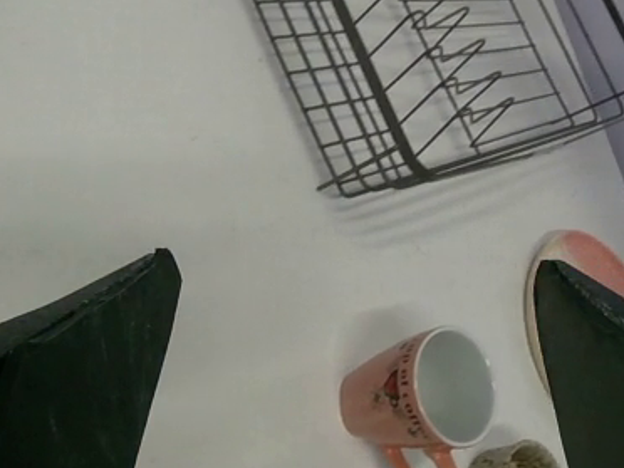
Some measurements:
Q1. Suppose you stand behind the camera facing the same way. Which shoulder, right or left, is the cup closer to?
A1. right

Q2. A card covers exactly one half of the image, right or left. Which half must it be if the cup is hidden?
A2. right

